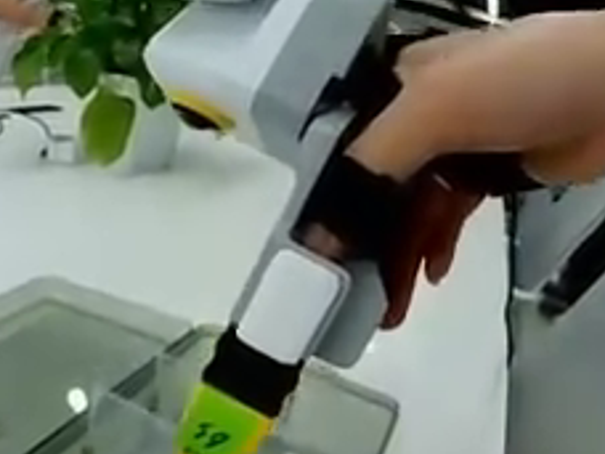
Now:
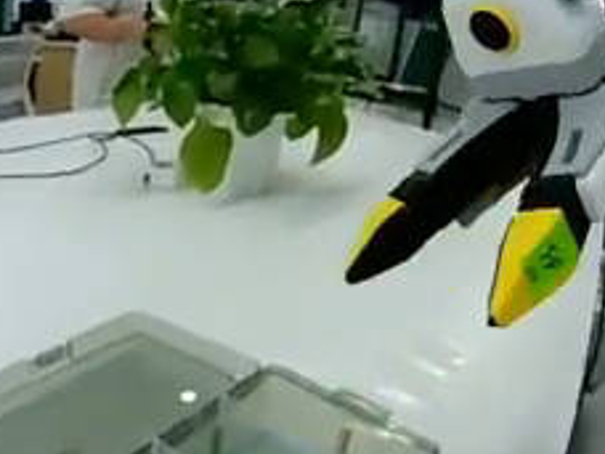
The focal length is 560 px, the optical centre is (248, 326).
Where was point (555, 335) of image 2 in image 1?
[473, 302]
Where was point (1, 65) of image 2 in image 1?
out of view
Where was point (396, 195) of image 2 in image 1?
moved
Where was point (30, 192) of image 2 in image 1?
out of view
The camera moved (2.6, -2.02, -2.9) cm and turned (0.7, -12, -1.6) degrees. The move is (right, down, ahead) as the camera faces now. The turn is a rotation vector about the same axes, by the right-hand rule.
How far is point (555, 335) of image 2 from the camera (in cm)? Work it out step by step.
Same point in image 1: (473, 302)
Lens distortion: too large to triangulate
Estimated depth: about 52.6 cm
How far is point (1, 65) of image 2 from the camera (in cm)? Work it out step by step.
Same point in image 1: out of view, so can't triangulate
Estimated depth: about 241.1 cm
